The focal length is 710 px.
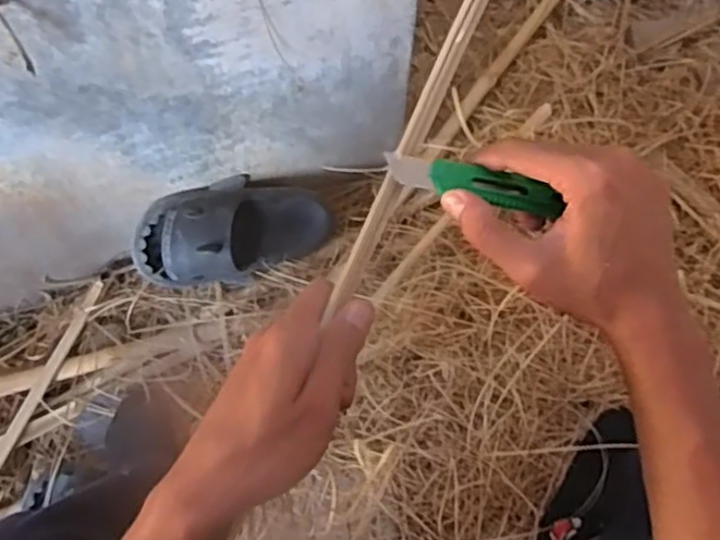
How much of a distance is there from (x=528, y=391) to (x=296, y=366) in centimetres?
62.1

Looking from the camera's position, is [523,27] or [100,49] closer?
[100,49]

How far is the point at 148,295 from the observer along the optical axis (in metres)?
1.01

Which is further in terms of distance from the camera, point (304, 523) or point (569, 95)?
point (569, 95)

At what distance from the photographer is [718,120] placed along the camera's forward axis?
1.09m

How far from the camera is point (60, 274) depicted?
3.306 ft

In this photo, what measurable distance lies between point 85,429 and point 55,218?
11.18 inches

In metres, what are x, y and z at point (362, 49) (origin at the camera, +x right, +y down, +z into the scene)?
(0.002, -0.265, 0.859)

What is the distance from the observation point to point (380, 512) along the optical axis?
2.798 ft

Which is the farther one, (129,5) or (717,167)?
(717,167)

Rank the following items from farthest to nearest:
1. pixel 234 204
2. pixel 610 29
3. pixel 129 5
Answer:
pixel 610 29 → pixel 234 204 → pixel 129 5

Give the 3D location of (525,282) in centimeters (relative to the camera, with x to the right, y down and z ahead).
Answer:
(8.9, 0.7, 38.9)

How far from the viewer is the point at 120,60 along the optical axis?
2.377ft

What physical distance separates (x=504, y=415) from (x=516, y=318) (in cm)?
12.3

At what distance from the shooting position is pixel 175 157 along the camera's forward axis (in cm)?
89.3

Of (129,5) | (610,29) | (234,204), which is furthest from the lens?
(610,29)

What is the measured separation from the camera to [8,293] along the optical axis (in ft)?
3.25

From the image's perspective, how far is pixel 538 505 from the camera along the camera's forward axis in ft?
2.98

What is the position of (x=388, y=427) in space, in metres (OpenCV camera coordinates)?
(0.036, 0.202, 0.916)

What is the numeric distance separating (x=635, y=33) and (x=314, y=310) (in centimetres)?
108.3

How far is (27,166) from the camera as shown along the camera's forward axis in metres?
0.80

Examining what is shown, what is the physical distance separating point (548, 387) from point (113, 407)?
1.887 ft

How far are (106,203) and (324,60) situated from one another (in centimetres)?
34.2
